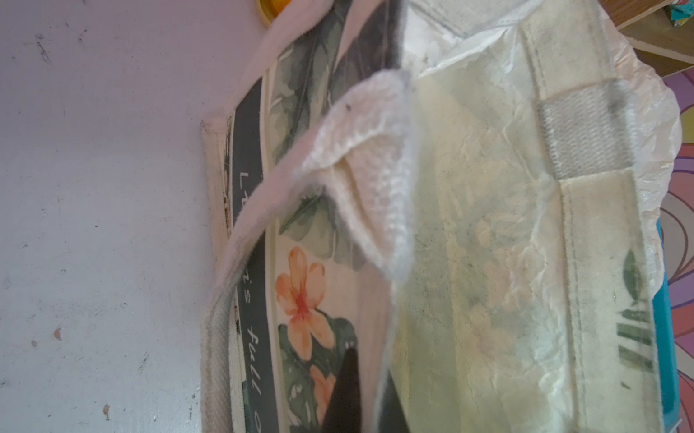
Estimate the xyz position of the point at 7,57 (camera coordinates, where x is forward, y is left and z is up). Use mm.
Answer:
(227, 248, 109)

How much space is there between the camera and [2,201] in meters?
0.222

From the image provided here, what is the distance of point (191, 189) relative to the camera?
0.273 metres

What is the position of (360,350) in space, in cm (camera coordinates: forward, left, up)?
(8.0, -0.4, -3.2)

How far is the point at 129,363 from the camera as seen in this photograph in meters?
0.247

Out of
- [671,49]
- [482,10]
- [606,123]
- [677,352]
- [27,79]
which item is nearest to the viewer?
[482,10]

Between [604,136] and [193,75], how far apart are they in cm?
31.3

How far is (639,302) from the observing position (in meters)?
0.148

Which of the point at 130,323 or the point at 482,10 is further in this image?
the point at 130,323

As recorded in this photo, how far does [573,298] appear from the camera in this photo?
0.546ft

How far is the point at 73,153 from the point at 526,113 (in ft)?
1.038

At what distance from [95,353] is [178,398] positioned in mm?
69

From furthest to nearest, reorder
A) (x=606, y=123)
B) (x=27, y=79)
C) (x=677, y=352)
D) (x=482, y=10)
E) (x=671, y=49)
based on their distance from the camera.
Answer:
(x=677, y=352) → (x=671, y=49) → (x=27, y=79) → (x=606, y=123) → (x=482, y=10)

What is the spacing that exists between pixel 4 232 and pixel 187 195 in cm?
11.2

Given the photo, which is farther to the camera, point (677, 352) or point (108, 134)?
point (677, 352)

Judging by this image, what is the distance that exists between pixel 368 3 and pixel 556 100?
0.394 ft

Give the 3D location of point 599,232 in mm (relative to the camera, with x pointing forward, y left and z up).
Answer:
(154, -133, -8)

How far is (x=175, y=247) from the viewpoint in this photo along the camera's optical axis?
0.265 metres

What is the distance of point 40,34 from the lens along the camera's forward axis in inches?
9.30

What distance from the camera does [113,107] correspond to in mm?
252

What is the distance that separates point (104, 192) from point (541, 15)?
0.308 metres

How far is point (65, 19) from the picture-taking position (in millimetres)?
243

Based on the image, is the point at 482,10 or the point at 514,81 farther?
the point at 514,81
